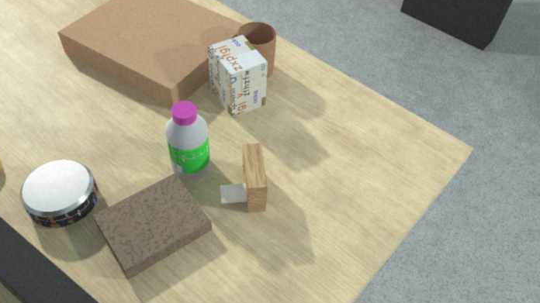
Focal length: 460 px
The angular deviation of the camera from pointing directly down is 40°.
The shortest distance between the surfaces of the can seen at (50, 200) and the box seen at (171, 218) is 0.7 inches.
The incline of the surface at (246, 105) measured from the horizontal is 90°.
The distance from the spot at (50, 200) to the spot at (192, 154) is 6.8 inches.
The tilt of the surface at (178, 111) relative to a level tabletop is 0°.
